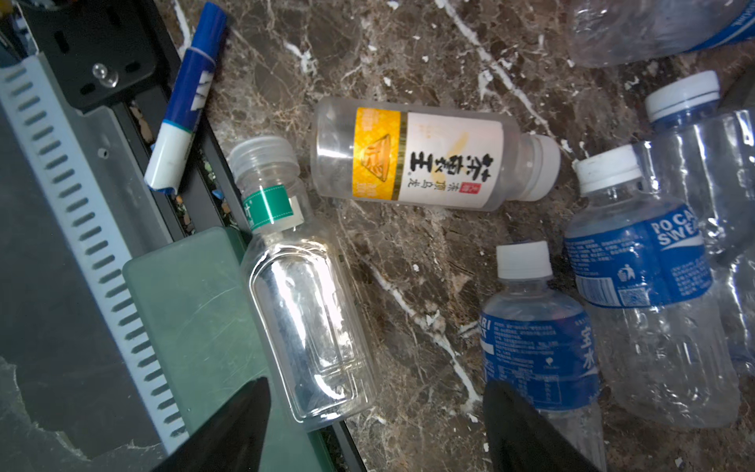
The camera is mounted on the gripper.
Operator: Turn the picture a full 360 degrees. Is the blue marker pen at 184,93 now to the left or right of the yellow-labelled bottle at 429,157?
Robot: left
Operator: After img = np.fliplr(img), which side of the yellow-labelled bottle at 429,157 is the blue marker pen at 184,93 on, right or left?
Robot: right
